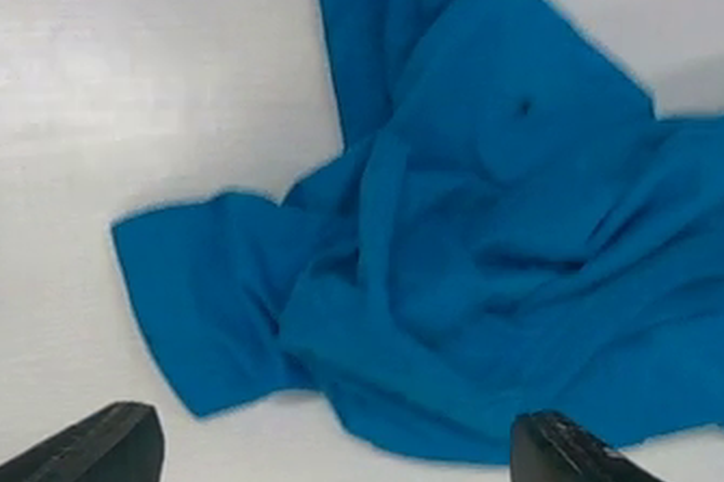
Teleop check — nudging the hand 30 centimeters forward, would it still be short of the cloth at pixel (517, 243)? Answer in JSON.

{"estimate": false}

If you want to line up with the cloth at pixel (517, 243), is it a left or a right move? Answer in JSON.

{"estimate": "right"}

